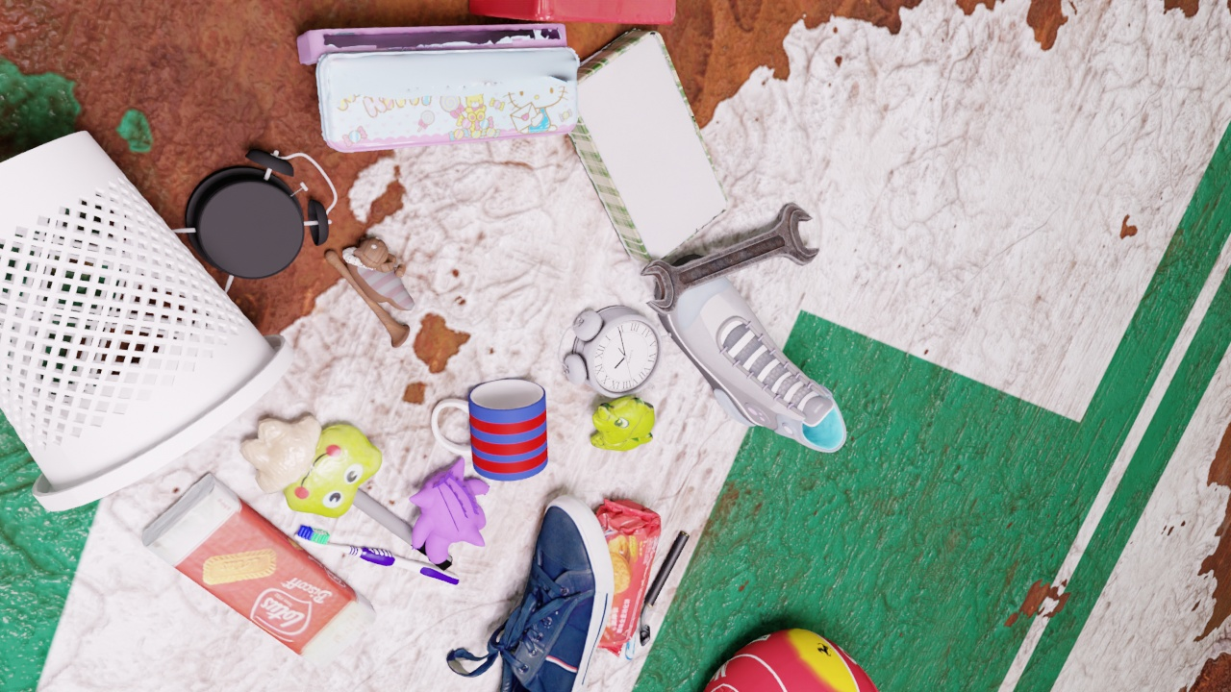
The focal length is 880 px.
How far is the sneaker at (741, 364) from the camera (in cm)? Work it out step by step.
Edge pixels: (685, 289), (832, 452)
True span parallel to the image plane ≈ 23.4 cm
Span in the image = √((832 − 685)² + (452 − 289)²) = 219 px
Distance from the camera = focal length × true span / span in the image = 880 × 23.4 / 219 = 94.0 cm
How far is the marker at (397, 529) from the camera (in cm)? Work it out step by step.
Edge pixels: (355, 495), (451, 565)
True span parallel to the image plane ≈ 11.8 cm
Span in the image = √((451 − 355)² + (565 − 495)²) = 119 px
Distance from the camera = focal length × true span / span in the image = 880 × 11.8 / 119 = 87.3 cm
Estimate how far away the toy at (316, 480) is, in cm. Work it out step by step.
Edge pixels: (242, 454), (382, 454)
True span parallel to the image plane ≈ 12.5 cm
Span in the image = 382 − 242 = 140 px
Distance from the camera = focal length × true span / span in the image = 880 × 12.5 / 140 = 78.6 cm
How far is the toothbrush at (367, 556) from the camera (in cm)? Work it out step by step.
Edge pixels: (297, 531), (459, 581)
True span parallel to the image plane ≈ 16.9 cm
Span in the image = √((459 − 297)² + (581 − 531)²) = 170 px
Distance from the camera = focal length × true span / span in the image = 880 × 16.9 / 170 = 87.5 cm
